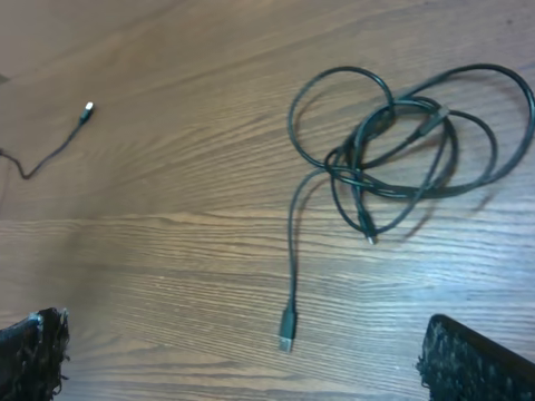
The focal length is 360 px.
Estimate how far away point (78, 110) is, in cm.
68.7
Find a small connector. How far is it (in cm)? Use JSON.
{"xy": [289, 321], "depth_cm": 35.4}
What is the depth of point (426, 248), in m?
0.311
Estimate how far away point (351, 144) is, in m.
0.370
